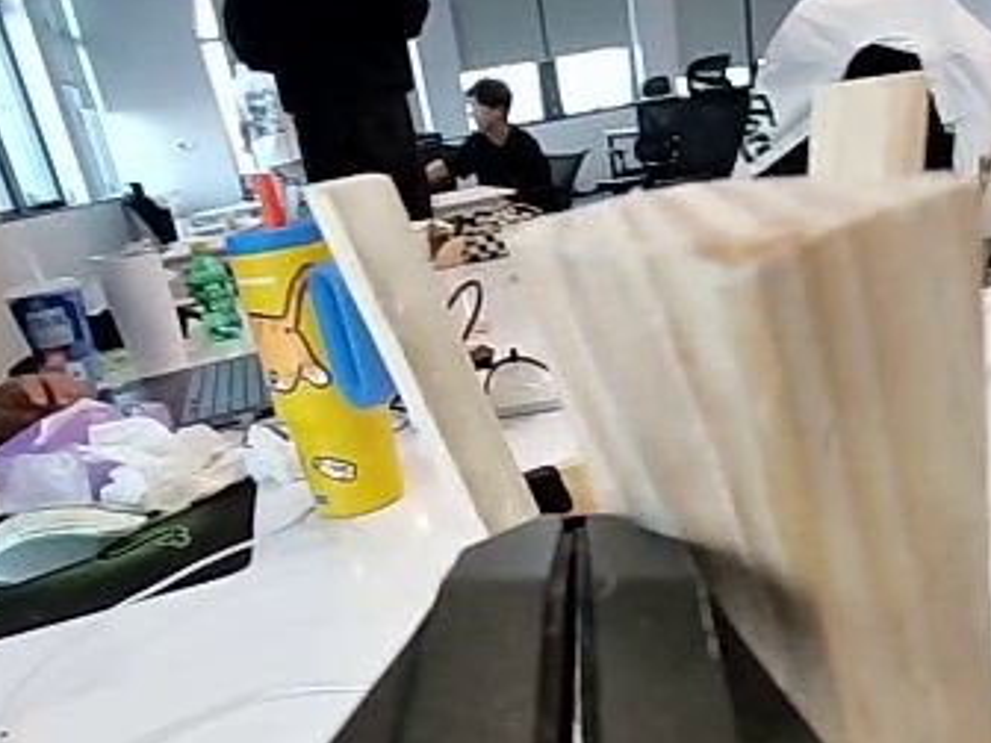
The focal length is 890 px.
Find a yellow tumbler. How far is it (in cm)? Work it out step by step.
Pixel: (325, 372)
Opposite edges: (268, 232), (379, 509)
Apparent span = √((379 - 268)² + (509 - 232)²) = 298 px
Physical span ≈ 20.3 cm
Distance from the camera = focal length × physical span / apparent span = 890 × 20.3 / 298 = 60.6 cm
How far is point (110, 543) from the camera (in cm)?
67.2
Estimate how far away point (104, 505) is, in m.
0.690
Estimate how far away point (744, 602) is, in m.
0.093
